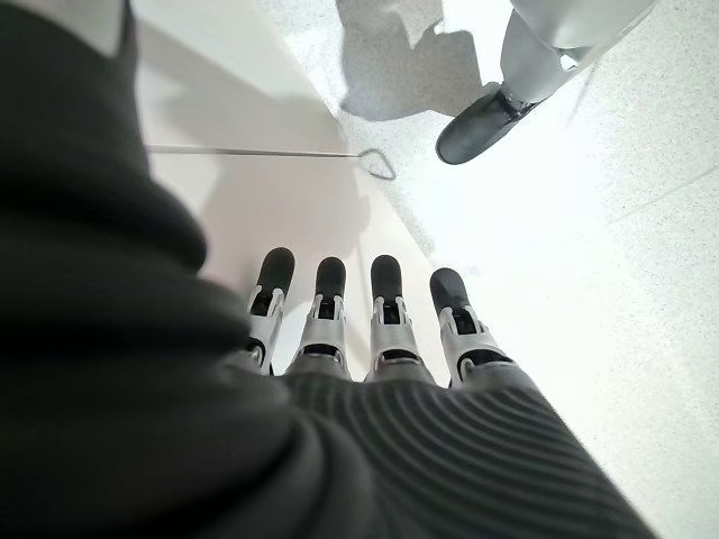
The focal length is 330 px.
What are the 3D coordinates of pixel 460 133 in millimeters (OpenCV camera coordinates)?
(185, -198, 475)

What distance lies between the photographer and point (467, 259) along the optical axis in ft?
1.78

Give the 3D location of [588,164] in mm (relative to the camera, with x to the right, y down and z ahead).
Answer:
(357, -149, 459)

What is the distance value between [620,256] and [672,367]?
204 millimetres

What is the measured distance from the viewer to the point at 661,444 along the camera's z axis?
54.8 centimetres

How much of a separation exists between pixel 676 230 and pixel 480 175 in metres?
0.28

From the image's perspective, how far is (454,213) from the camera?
1.735 feet

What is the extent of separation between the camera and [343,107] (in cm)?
52.8

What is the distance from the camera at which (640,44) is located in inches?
15.81

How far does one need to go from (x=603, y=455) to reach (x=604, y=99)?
0.58 metres

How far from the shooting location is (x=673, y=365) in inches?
20.01

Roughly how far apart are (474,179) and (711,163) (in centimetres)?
28.5

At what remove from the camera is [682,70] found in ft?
1.29

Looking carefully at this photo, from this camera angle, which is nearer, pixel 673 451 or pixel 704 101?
pixel 704 101

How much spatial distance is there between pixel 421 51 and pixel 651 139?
0.32 m

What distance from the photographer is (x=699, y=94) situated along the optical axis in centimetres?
39.3

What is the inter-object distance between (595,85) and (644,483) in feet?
2.17

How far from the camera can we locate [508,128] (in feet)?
1.50

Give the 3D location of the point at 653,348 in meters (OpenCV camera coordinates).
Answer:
(0.502, 0.119, 0.510)
